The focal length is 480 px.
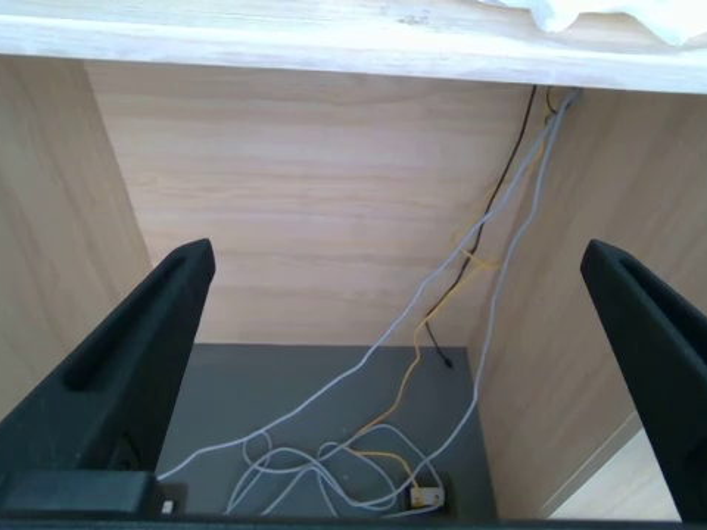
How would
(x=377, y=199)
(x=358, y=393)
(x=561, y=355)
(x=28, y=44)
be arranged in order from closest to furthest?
(x=28, y=44)
(x=561, y=355)
(x=377, y=199)
(x=358, y=393)

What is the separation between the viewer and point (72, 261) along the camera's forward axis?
0.746 metres

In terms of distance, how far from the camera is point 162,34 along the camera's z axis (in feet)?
0.752

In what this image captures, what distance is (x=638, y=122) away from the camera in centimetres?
60.7

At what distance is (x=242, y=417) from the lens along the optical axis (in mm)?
1126

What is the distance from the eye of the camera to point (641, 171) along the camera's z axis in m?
0.599

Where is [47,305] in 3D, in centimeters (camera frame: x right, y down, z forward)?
(-41.2, 5.6, 68.9)

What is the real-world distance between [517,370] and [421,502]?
0.346 m

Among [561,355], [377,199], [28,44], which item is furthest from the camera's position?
[377,199]

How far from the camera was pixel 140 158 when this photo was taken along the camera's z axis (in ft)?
2.901

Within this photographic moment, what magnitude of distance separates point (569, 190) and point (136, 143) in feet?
2.344

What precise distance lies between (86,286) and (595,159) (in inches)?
30.63

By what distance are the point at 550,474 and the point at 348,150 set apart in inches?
25.07

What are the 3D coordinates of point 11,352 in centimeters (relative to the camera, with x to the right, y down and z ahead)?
(-41.3, 10.7, 61.7)

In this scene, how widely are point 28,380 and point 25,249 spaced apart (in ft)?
0.562

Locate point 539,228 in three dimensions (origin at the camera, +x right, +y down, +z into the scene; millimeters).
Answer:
(326, -61, 865)

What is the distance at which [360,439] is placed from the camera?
3.624ft

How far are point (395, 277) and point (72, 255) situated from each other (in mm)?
614

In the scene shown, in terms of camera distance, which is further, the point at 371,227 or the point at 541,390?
the point at 371,227

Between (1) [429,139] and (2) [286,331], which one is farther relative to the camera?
(2) [286,331]

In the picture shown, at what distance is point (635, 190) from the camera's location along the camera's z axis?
23.93 inches

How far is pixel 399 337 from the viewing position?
1.237 meters

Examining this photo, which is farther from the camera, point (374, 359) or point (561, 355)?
point (374, 359)
